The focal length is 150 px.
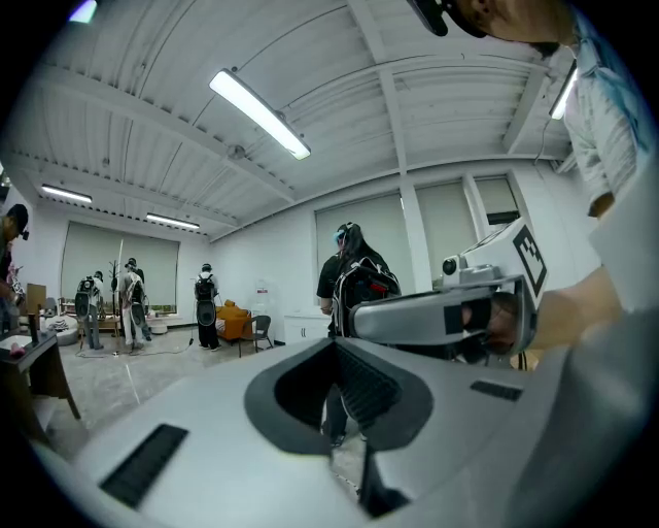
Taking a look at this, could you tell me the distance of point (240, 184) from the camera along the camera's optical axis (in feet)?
7.545

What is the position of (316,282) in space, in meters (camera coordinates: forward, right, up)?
(2.700, -0.208, -0.341)

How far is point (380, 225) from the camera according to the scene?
237.6 centimetres

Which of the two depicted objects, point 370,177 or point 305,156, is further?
point 370,177

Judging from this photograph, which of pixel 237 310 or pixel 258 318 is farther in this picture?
pixel 237 310

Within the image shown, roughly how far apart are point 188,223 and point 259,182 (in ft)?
6.920

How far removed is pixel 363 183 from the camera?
2415mm

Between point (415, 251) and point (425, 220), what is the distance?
0.524 meters

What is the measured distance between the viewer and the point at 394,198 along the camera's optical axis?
2.290 meters

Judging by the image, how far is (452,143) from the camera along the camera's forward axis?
58.71 inches

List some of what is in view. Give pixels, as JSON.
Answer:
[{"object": "covered window", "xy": [104, 262]}, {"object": "white beamed ceiling", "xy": [434, 93]}, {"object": "orange armchair", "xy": [234, 318]}]

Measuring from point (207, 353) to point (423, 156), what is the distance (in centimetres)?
467.7

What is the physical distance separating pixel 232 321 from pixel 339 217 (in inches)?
113.03

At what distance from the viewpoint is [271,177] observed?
2202 mm

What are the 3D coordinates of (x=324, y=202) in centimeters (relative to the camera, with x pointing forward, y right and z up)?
(273.5, -6.6, 110.3)

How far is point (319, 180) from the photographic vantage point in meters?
2.480

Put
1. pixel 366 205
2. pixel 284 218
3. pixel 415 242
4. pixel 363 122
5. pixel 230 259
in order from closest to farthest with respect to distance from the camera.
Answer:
pixel 363 122 → pixel 415 242 → pixel 366 205 → pixel 284 218 → pixel 230 259

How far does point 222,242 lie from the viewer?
4.198 metres
